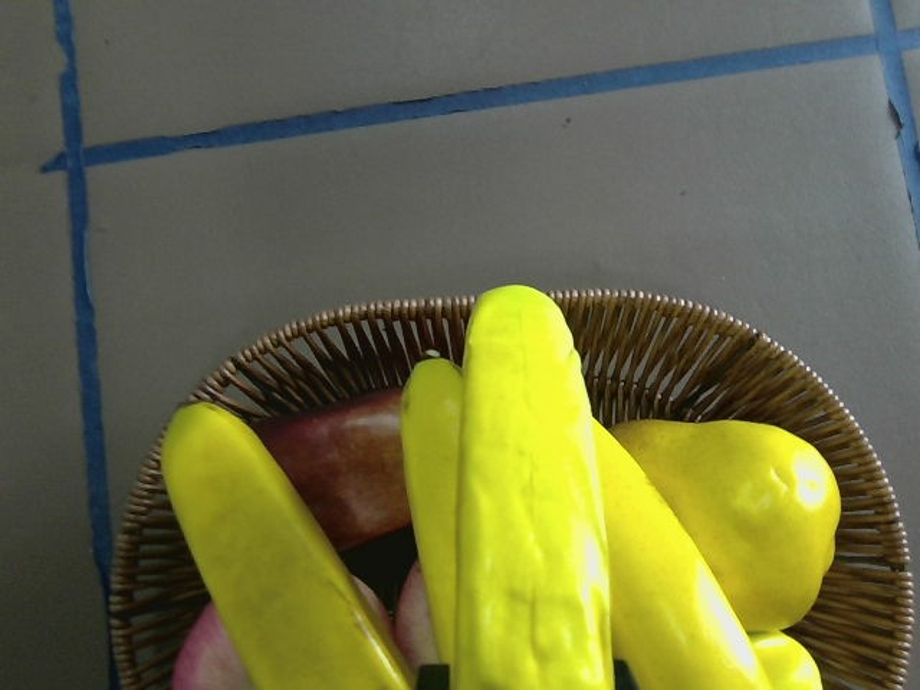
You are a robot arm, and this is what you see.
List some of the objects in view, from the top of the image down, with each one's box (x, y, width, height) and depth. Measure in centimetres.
brown wicker basket: [111, 290, 802, 400]; 28.7 cm
dark red mango: [253, 388, 158, 163]; 24.9 cm
yellow pear: [612, 420, 229, 211]; 23.0 cm

